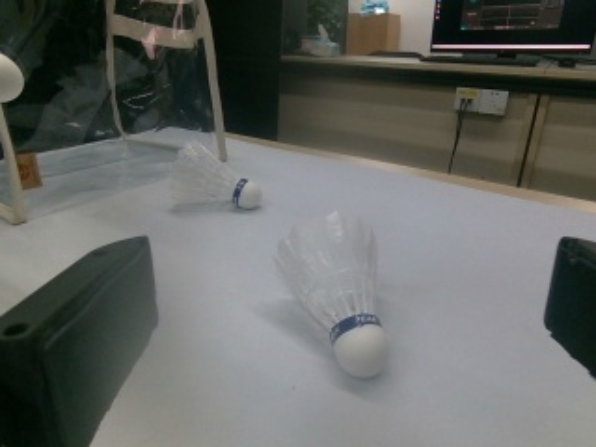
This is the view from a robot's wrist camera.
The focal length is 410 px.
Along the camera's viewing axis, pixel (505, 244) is 12.6 in out.
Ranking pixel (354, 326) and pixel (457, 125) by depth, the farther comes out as pixel (457, 125).
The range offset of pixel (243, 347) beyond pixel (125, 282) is 5.7 in.
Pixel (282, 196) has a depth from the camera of 16.4 in.
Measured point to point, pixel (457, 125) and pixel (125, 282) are 52.6 in apart.
